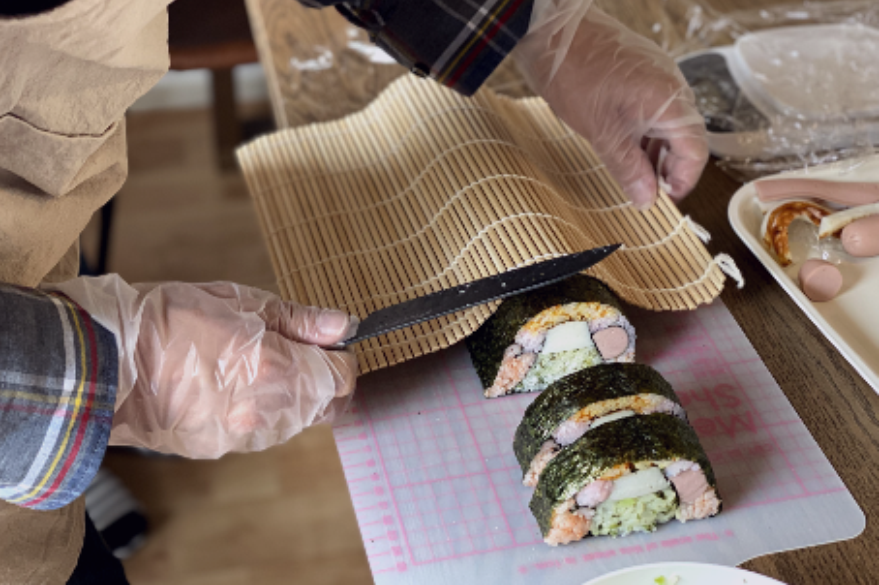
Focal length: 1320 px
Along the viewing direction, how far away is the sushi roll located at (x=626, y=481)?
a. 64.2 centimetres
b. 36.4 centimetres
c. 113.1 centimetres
a.
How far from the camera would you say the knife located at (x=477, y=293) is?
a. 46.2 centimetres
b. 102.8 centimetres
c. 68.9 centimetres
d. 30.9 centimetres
c.
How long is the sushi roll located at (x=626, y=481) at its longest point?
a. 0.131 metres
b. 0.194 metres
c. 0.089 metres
c.
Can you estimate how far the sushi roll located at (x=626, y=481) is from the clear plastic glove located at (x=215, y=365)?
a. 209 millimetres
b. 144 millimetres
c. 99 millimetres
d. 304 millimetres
a.
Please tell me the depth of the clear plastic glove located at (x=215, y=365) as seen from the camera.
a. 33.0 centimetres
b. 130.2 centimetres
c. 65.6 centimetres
c.
